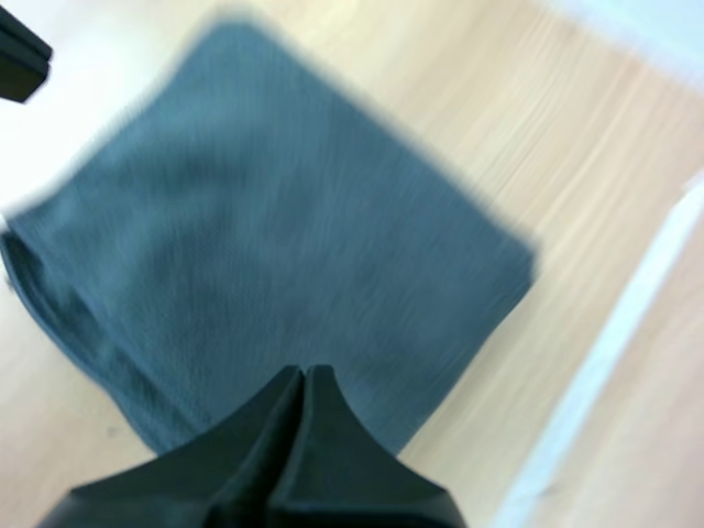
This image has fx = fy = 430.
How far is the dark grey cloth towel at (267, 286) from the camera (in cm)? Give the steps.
Real span ~ 17.8 cm
Edge pixels: (103, 146), (424, 419)
Apparent span = sqrt((424 - 103)**2 + (419 - 146)**2) = 421 px
Distance = focal length * real span / apparent span = 430 * 17.8 / 421 = 18.2 cm
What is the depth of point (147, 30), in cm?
25.3
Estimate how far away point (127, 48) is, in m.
0.248
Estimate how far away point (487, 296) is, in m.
0.181
